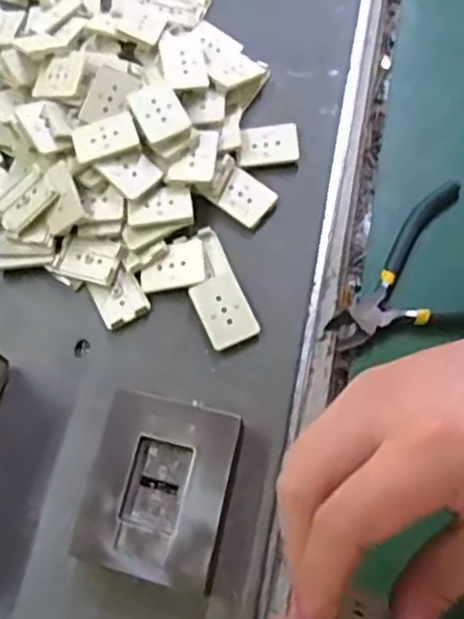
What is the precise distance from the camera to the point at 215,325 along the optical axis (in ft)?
1.192

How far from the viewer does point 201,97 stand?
0.398m

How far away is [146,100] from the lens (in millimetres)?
377

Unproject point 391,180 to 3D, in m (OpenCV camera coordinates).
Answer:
(0.105, -0.089, 0.450)

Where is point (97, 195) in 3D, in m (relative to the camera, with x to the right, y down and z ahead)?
(-0.081, -0.069, 0.379)

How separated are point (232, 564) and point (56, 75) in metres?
0.290

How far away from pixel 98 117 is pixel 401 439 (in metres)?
0.259

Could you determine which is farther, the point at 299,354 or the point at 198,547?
the point at 299,354

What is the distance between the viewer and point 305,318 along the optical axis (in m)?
0.372

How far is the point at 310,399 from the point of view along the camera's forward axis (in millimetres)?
381

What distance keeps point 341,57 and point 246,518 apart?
292 millimetres

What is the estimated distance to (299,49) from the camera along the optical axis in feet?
1.423

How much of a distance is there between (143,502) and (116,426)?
38 mm

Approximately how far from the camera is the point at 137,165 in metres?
0.374

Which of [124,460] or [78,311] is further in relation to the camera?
[78,311]

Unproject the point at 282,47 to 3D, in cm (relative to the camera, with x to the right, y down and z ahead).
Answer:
(3.2, -17.7, 43.4)

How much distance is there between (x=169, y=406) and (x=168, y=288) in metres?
0.072

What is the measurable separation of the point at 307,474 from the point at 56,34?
329 mm

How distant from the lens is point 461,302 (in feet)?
1.419

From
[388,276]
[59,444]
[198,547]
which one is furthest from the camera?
[388,276]

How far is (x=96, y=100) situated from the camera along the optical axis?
0.379 metres

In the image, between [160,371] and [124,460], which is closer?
[124,460]

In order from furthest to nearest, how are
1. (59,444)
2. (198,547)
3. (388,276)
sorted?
(388,276), (59,444), (198,547)
